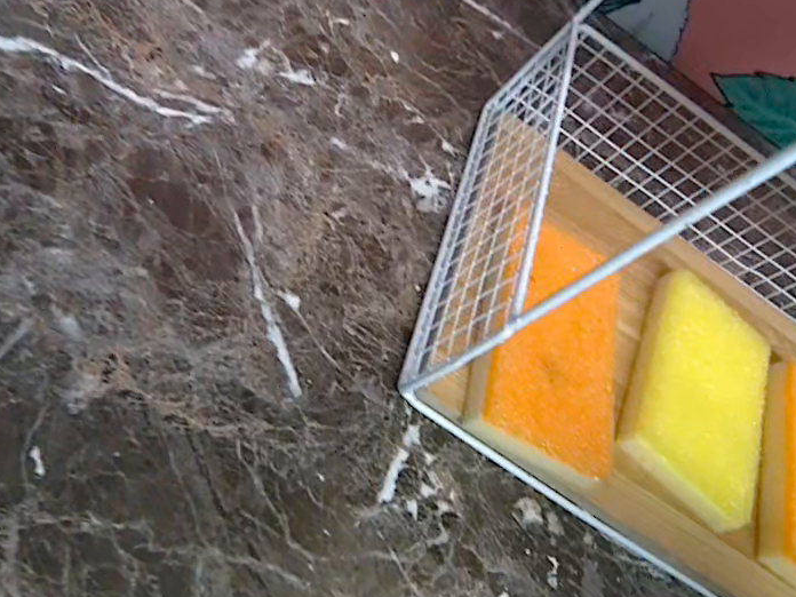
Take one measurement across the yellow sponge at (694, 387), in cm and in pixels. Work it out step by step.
Real size ≈ 12.1 cm
Edges: (683, 504), (705, 284)
Size in pixels = √((705 - 683)² + (504 - 284)²) = 221 px
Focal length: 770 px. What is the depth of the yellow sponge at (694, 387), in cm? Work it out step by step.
Depth = focal length · real size / size in pixels = 770 · 12.1 / 221 = 42.2 cm
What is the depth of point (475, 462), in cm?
36.2
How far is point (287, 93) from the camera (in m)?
0.41
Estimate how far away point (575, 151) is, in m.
0.50
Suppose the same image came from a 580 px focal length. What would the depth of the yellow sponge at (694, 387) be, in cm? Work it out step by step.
Depth = focal length · real size / size in pixels = 580 · 12.1 / 221 = 31.8 cm
